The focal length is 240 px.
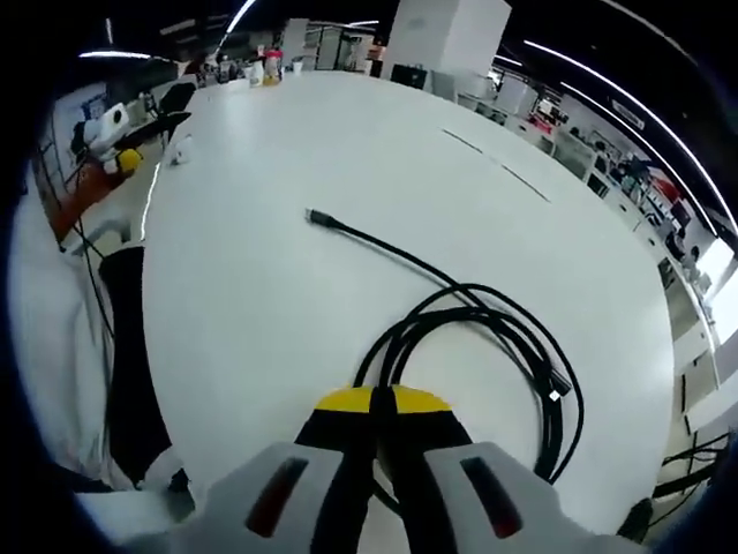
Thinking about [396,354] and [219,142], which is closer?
[396,354]

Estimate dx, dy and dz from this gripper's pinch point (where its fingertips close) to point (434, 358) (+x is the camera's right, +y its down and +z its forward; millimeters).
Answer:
(22, -6, 21)

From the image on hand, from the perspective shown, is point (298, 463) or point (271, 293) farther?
point (271, 293)

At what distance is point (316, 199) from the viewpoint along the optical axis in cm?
22.6

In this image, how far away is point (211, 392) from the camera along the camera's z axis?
106 mm

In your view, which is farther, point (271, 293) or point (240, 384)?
point (271, 293)

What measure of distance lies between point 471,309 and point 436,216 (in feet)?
0.38

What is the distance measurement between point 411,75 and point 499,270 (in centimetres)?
312.0

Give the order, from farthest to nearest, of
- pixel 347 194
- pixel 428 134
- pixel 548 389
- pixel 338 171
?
1. pixel 428 134
2. pixel 338 171
3. pixel 347 194
4. pixel 548 389

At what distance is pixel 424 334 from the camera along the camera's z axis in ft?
0.50

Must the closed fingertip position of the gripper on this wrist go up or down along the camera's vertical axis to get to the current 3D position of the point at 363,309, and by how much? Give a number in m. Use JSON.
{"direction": "up", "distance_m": 0.037}

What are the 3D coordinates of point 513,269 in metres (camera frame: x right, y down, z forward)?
(0.130, -0.012, 0.218)

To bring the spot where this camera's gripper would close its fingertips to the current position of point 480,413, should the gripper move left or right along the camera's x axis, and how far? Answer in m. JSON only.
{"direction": "right", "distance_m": 0.050}

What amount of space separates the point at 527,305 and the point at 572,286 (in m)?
0.10

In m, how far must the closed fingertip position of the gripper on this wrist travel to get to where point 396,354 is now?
0.02

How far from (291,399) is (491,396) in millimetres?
125

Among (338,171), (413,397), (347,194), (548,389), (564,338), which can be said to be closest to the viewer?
(413,397)

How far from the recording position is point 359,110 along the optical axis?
483 millimetres

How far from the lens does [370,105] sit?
53.5cm

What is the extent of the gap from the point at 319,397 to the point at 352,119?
1.635ft

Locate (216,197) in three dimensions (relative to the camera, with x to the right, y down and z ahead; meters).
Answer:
(-0.178, -0.090, 0.205)

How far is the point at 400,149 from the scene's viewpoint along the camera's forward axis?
34.4 centimetres

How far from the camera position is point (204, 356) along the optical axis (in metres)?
0.12

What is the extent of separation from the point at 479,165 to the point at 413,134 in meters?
0.14

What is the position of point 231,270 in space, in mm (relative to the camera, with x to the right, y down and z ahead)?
(-114, -8, 158)

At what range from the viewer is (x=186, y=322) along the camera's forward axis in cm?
12.5

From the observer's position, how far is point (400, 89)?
0.91m
